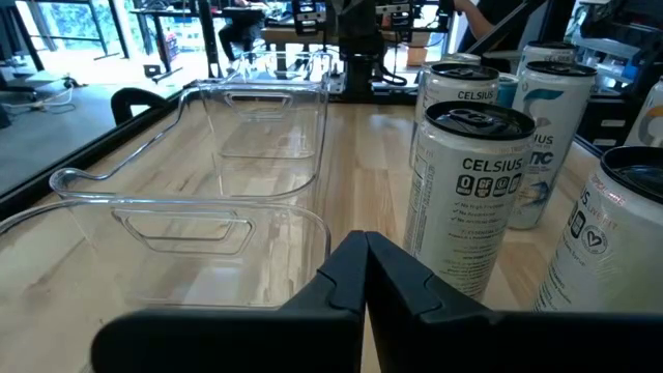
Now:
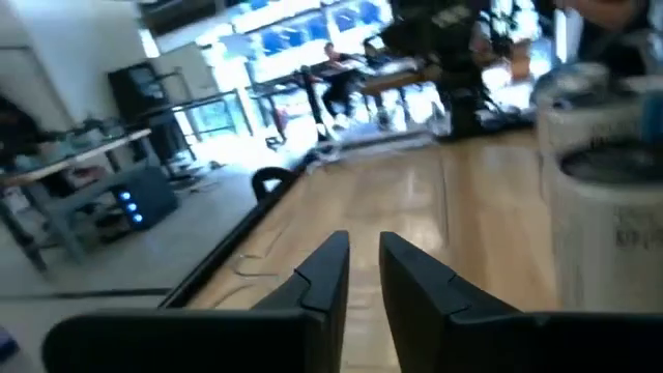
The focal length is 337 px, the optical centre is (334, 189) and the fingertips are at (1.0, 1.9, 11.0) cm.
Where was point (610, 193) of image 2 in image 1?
[461, 142]
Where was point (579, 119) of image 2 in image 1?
[450, 83]
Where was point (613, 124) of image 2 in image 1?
[475, 93]
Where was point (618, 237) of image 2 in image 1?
[459, 182]
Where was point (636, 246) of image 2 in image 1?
[471, 191]
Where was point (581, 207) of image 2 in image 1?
[435, 152]
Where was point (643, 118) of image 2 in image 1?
[497, 101]
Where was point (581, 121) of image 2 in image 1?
[451, 85]
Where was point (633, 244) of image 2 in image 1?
[469, 189]
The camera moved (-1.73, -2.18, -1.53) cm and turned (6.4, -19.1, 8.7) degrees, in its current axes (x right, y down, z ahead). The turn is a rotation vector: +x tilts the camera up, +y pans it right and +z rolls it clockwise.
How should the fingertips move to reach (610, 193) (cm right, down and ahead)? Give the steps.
In image 1: (461, 142)
Lens distortion: small
Corrected for the turn = (461, 142) rotated by (-6.4, 19.1, -8.7) degrees = (602, 142)
Shift in y = 142 - 193 = -51 px
Pixels from centre = 142 - 189 = -47 px
Depth = (focal length · move down - pixels from centre · move ahead) / shift = (337 · (-2.18) - (-47) · (-1.53)) / (-51) = (-734.66 - 71.91) / (-51) = -806.57 / (-51) = 15.8 cm
Right of the camera ≈ 13.2 cm
Down from the camera ≈ 0.2 cm
From the fingertips = (right, down, depth) - fingertips = (13.2, 0.2, 15.8) - (1.0, 1.9, 11.0) = (12.2, -1.7, 4.8) cm
Would closing now pinch that exact spot? no
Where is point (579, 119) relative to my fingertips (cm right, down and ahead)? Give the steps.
In image 1: (450, 83)
Lens distortion: small
Corrected for the turn = (450, 83) rotated by (-6.4, 19.1, -8.7) degrees = (571, 80)
Shift in y = 80 - 119 = -39 px
Pixels from centre = 80 - 189 = -109 px
Depth = (focal length · move down - pixels from centre · move ahead) / shift = (337 · (-2.18) - (-109) · (-1.53)) / (-39) = (-734.66 - 166.77) / (-39) = -901.43 / (-39) = 23.1 cm
Right of the camera ≈ 17.0 cm
Down from the camera ≈ -4.9 cm
From the fingertips = (right, down, depth) - fingertips = (17.0, -4.9, 23.1) - (1.0, 1.9, 11.0) = (16.0, -6.8, 12.1) cm
Would closing now pinch that exact spot? no
